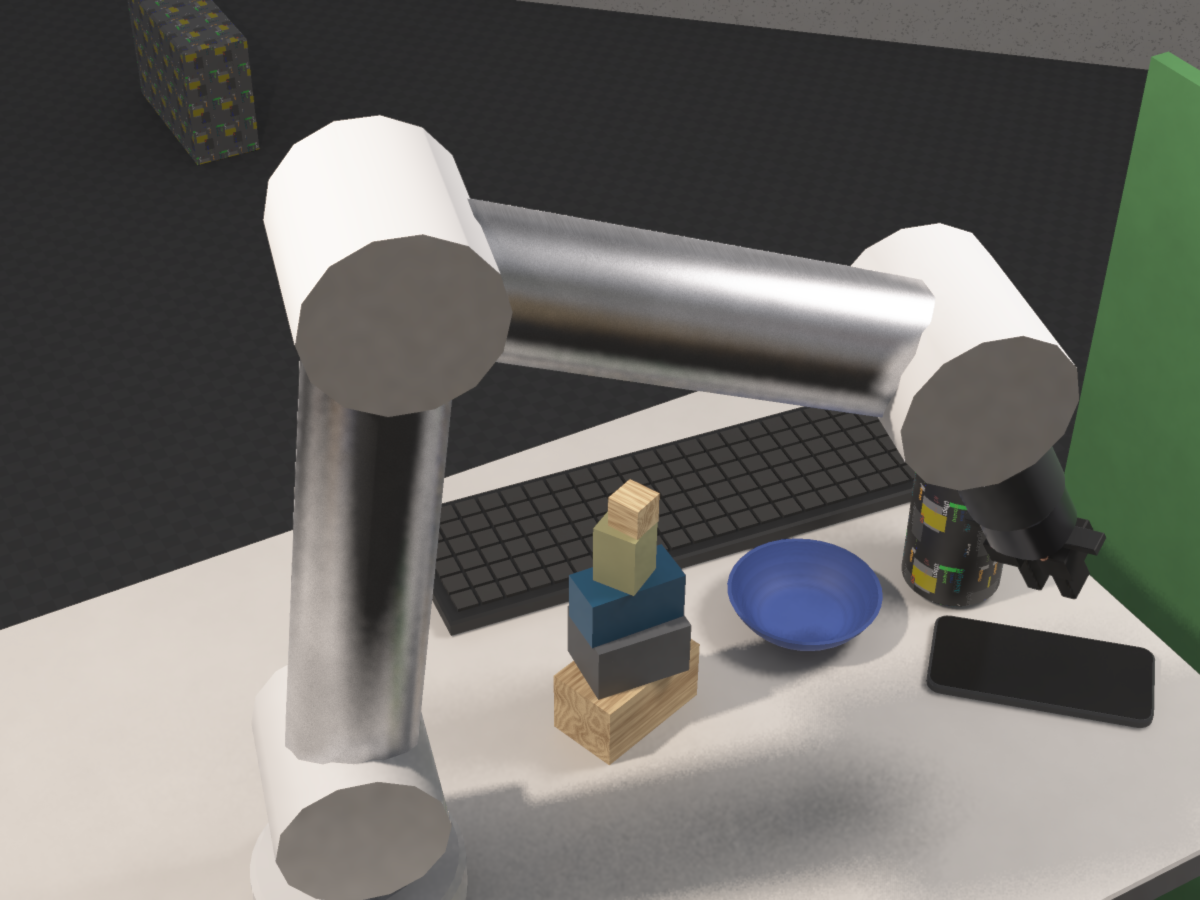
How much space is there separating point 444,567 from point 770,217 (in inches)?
83.17

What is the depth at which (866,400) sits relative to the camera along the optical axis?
102.7 cm

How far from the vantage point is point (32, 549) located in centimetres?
275.2

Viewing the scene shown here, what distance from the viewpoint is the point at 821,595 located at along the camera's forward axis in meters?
1.439

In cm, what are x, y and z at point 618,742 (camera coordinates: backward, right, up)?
(-130.8, 1.2, -19.7)

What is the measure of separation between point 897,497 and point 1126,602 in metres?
0.567

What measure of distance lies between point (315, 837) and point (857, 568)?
0.499 metres

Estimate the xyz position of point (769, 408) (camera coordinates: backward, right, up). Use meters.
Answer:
(-1.620, 0.142, 0.035)

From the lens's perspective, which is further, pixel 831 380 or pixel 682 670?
pixel 682 670

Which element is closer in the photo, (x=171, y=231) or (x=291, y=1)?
(x=171, y=231)

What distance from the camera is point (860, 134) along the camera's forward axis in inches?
144.85

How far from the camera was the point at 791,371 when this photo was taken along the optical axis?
99.8 centimetres

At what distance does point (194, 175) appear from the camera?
11.622ft

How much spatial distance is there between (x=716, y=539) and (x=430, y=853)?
0.418 meters

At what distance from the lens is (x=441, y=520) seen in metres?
1.481

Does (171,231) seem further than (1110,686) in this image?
Yes

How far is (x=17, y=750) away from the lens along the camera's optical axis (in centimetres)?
131.9
